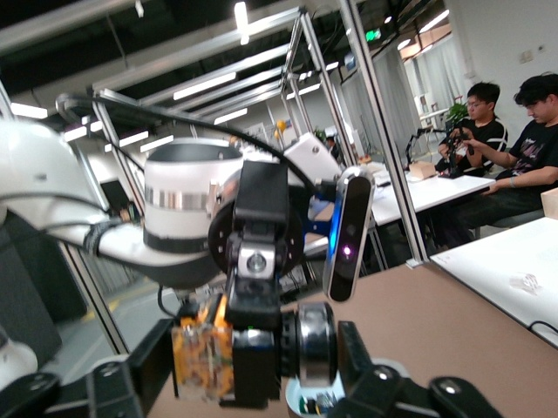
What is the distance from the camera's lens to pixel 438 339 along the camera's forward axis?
81.5cm

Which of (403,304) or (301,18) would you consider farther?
(301,18)

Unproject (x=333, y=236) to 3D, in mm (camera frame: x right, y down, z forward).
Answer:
(37, 18, 240)

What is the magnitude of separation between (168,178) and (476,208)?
7.157 ft

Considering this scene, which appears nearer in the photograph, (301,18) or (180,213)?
(180,213)

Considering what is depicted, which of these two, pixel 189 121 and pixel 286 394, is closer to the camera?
pixel 189 121

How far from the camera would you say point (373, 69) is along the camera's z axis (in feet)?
3.67

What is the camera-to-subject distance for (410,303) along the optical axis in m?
1.00

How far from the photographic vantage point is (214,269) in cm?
31.6

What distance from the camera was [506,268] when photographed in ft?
3.26

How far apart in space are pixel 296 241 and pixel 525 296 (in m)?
0.90

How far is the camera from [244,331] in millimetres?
132

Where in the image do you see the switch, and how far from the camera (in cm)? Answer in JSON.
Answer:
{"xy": [201, 356], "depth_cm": 13.0}

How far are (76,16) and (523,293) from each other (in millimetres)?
1541

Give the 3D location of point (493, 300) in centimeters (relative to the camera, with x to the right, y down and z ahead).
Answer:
(56.1, 23.7, 88.1)

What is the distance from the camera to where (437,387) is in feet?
0.33

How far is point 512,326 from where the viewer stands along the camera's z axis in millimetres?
772

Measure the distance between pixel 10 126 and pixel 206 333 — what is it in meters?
0.40
